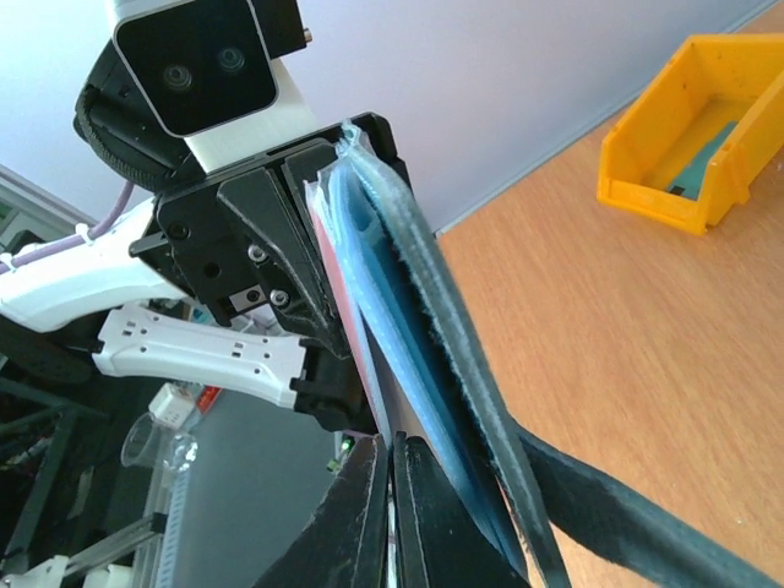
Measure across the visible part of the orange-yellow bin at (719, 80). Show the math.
True size ≈ 13.1 cm
Edge pixels: (651, 85), (759, 171)
Apparent size = √((759 − 651)² + (171 − 85)²) = 138 px
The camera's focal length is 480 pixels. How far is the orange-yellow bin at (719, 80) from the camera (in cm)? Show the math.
Distance = focal length × true size / apparent size = 480 × 13.1 / 138 = 45.6 cm
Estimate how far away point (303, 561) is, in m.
0.05
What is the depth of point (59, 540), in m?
2.74
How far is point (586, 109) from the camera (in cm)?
66.8
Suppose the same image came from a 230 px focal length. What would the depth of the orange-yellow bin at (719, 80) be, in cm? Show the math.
Distance = focal length × true size / apparent size = 230 × 13.1 / 138 = 21.8 cm
